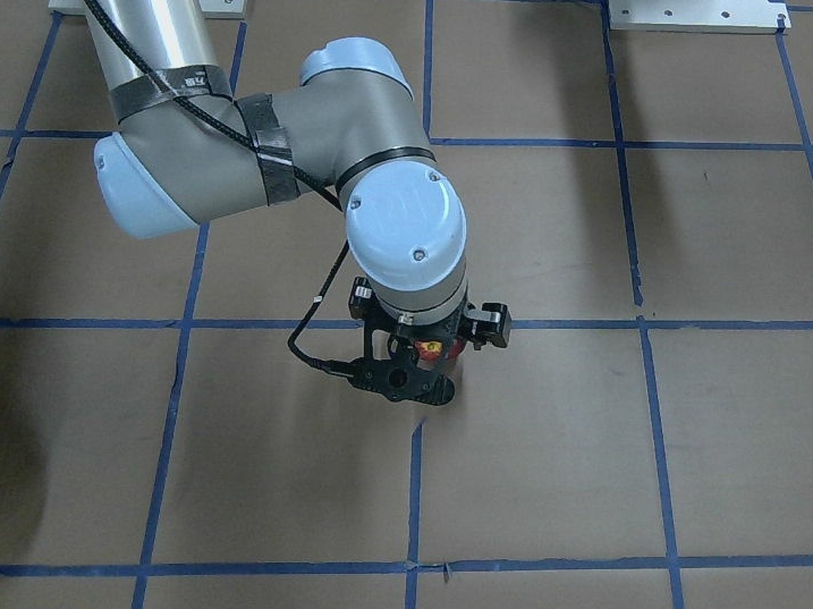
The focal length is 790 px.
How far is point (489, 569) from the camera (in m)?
0.736
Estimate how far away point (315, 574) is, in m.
0.726
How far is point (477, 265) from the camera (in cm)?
89.3
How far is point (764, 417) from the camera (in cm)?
82.1
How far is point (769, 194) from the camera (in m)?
0.954
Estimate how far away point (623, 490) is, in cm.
77.7
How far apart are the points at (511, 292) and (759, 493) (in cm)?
32.1
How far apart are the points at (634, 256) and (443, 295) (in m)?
0.382
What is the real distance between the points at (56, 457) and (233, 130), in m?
0.449
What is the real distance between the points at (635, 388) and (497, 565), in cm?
22.5
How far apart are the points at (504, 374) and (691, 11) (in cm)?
57.6
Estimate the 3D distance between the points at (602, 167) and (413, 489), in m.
0.434
